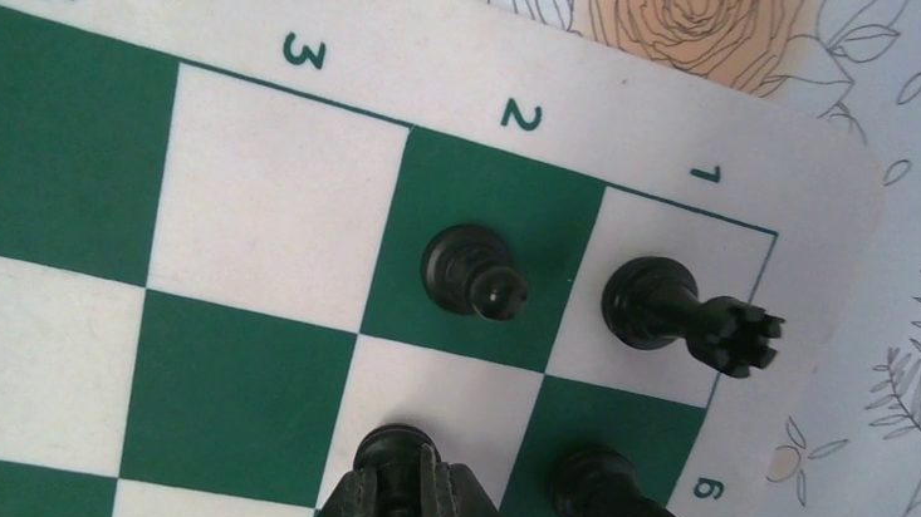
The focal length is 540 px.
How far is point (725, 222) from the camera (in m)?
0.10
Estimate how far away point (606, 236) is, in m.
0.10
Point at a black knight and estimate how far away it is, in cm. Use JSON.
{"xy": [617, 515], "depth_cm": 9.4}
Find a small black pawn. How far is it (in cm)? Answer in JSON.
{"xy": [396, 448], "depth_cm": 9.9}
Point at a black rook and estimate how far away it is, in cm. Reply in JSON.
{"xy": [686, 314], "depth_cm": 8.5}
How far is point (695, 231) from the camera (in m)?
0.10
